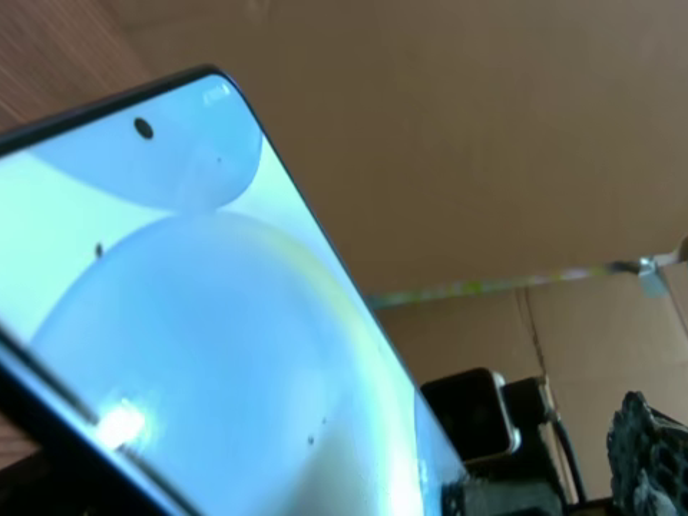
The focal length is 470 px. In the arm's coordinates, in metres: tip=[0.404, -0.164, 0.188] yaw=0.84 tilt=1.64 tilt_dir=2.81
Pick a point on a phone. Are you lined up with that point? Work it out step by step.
Phone: pixel (159, 327)
Where the gripper would land, going straight down: (357, 429)
Error right in the picture ≈ -0.032 m
Error up in the picture ≈ -0.037 m, after correcting for the viewing angle (in raw pixels, the point is above the landing spot)
Picture right, in the arm's axes = (cos(yaw), sin(yaw)) = (cos(0.84), sin(0.84)) = (0.667, 0.745)
Picture up, in the arm's axes = (-sin(yaw), cos(yaw)) = (-0.745, 0.667)
Move = error right * picture right + error up * picture up = -0.032 * (0.667, 0.745) + (-0.037) * (-0.745, 0.667) = (0.006, -0.049) m
New position = tip + move = (0.404, -0.164) + (0.006, -0.049) = (0.410, -0.213) m
Distance to move = sqrt(0.006^2 + (-0.049)^2) = 0.049 m
Lined up (within 0.02 m)? 0.049 >= 0.02, so no
